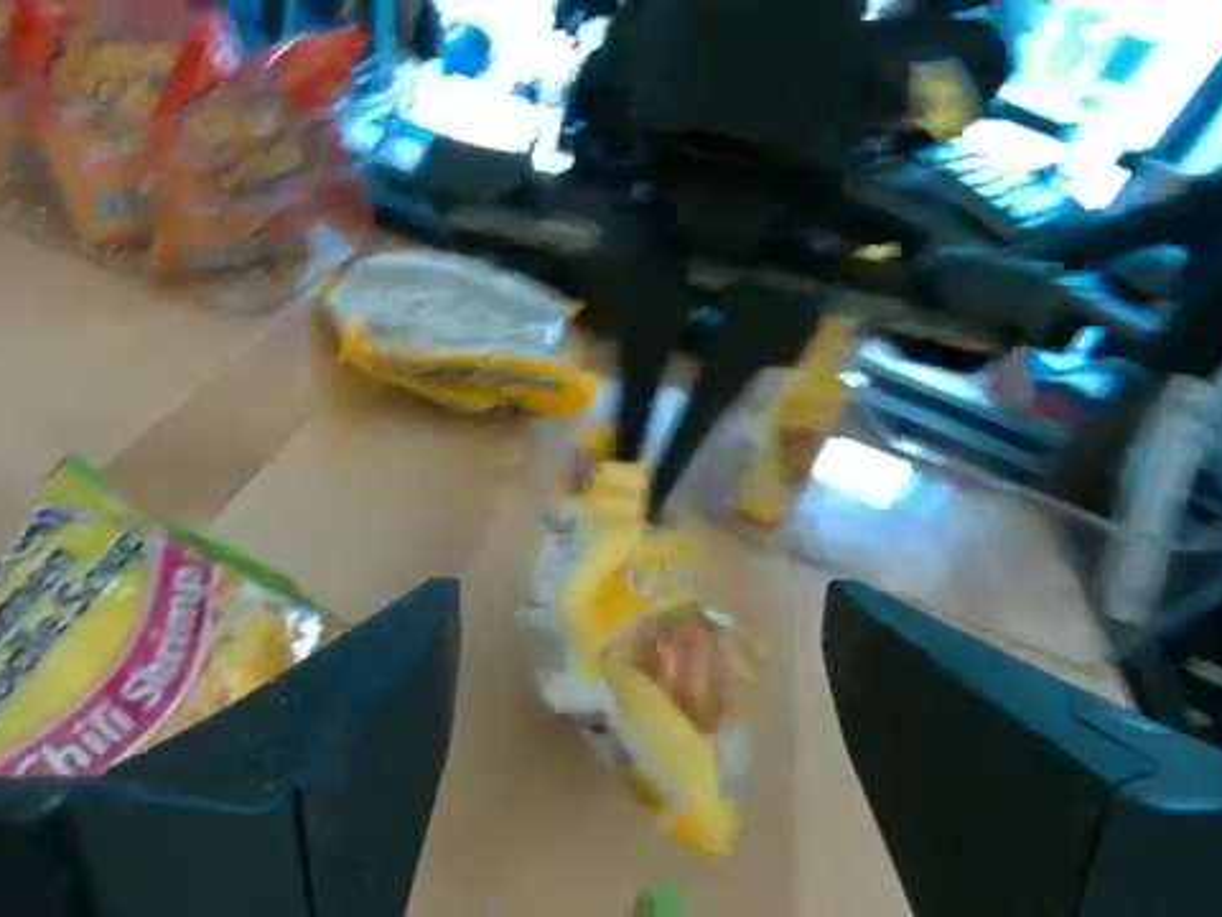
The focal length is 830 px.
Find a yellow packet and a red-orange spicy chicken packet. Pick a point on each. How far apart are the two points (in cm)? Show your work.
Yellow packet: pixel (123, 625), depth ≈ 20.8 cm
Red-orange spicy chicken packet: pixel (253, 166), depth ≈ 39.9 cm
Offset across the image ≈ 19.0 cm
Depth offset = 39.9 - 20.8 = 19.1 cm
Distance = sqrt(offset across the image^2 + depth offset^2) = sqrt(19.0^2 + 19.1^2) = 26.9 cm
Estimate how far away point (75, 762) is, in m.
0.18
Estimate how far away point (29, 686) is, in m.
0.19
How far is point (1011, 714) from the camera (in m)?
0.07
